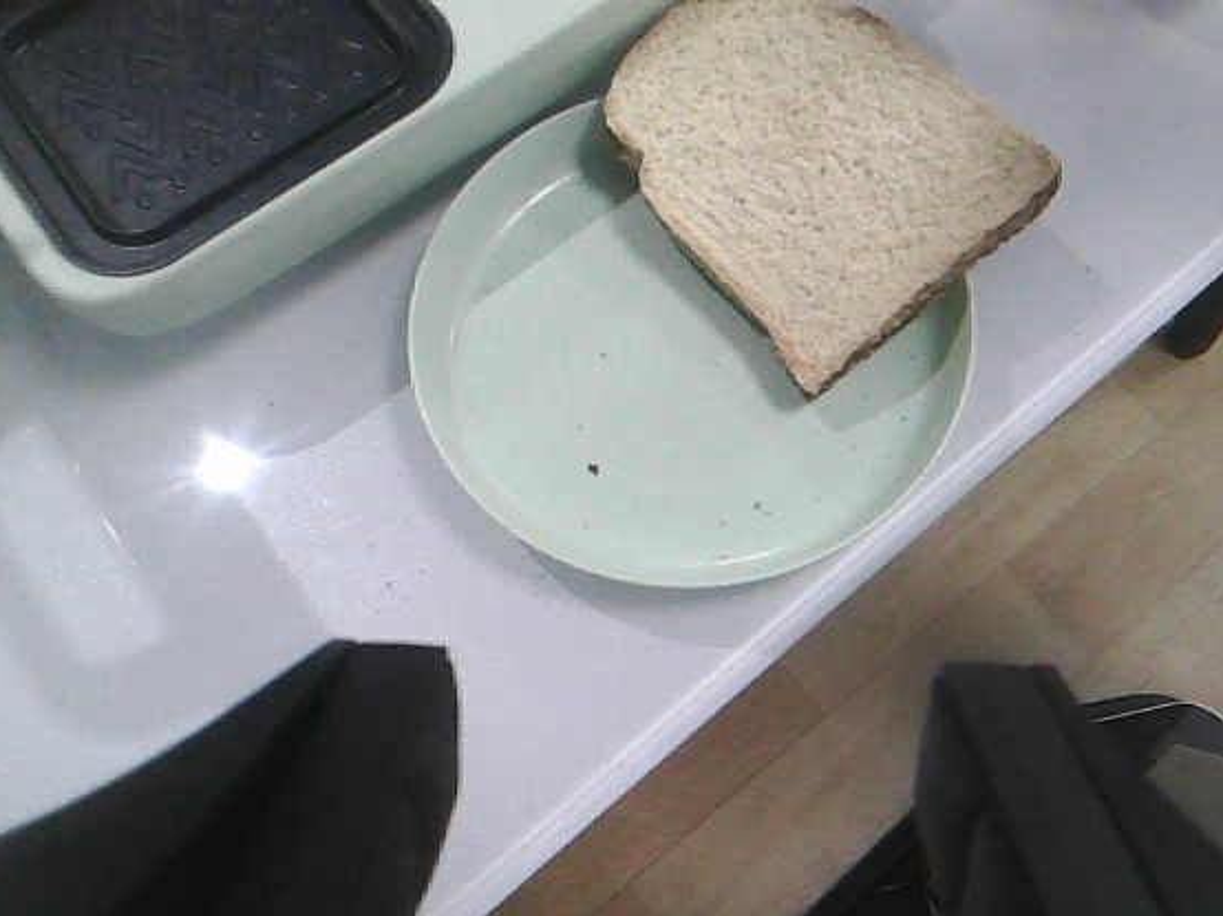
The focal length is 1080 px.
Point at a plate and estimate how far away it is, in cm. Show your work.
Pixel: (605, 407)
Endpoints: (425, 257), (905, 491)
Span in pixels = √((905 − 425)² + (491 − 257)²) = 534 px
True span ≈ 17.6 cm
Depth = focal length × true span / span in pixels = 1080 × 17.6 / 534 = 35.6 cm
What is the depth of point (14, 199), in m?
0.328
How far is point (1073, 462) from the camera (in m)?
1.187
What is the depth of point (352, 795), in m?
0.088
